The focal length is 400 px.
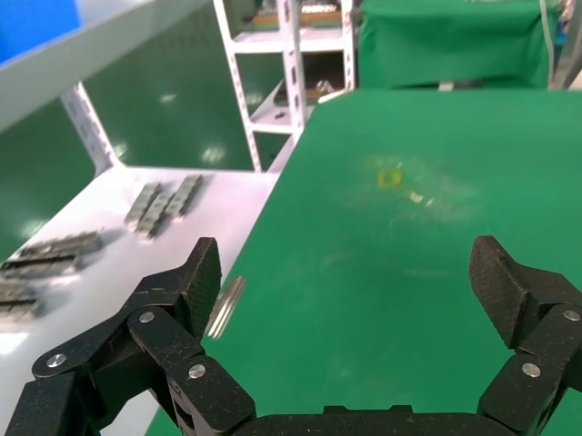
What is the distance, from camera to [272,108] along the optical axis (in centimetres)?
146.1

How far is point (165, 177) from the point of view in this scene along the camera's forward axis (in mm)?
741

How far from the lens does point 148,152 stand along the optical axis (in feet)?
6.820

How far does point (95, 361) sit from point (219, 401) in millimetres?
38

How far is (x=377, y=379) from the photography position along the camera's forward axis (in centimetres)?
31.5

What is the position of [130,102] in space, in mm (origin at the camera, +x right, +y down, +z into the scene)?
(-1008, -732, 2570)

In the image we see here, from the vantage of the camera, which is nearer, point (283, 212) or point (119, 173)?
point (283, 212)

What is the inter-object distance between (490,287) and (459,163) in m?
0.427

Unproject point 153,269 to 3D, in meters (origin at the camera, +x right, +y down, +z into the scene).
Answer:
(-0.196, 0.074, 0.578)

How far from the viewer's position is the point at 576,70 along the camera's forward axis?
132.6 cm

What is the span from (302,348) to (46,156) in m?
2.223

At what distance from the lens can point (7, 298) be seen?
53.7 cm

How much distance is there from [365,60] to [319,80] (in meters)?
0.343

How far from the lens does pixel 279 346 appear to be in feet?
1.150

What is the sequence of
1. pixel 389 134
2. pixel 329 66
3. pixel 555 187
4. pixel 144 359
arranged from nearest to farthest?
pixel 144 359 < pixel 555 187 < pixel 389 134 < pixel 329 66

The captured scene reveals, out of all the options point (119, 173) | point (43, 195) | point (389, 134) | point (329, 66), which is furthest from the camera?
point (43, 195)

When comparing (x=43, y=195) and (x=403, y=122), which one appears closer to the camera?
(x=403, y=122)

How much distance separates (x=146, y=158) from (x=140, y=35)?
6.121 ft

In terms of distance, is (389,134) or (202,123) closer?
(389,134)

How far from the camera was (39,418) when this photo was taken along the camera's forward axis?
3.19 inches

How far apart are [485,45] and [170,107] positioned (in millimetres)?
1901

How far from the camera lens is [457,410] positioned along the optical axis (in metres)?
0.287

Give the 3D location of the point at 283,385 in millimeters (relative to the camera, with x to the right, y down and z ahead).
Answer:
(-6, 138, 322)
